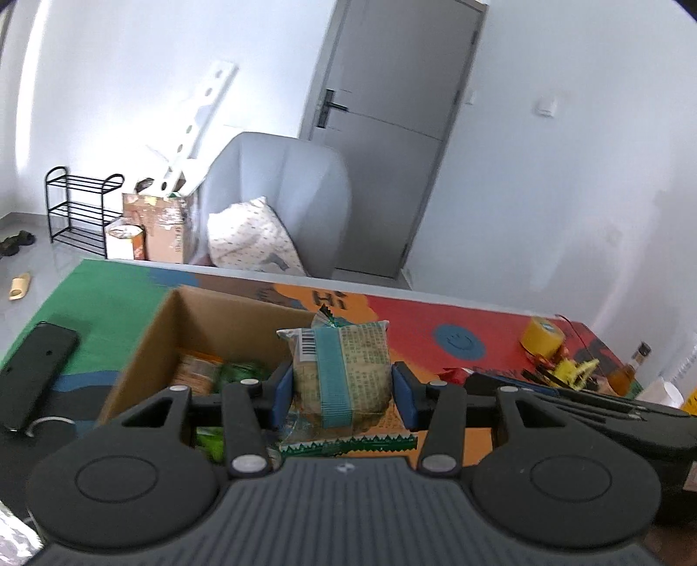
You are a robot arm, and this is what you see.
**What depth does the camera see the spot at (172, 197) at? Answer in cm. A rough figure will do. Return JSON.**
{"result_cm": 145}

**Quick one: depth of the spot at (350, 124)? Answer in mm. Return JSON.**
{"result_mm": 1670}

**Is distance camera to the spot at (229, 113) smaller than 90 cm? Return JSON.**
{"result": false}

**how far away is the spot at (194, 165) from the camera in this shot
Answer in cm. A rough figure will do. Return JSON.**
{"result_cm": 156}

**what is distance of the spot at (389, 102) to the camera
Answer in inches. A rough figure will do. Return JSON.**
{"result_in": 64}

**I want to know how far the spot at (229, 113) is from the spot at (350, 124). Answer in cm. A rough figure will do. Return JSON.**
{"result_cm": 69}

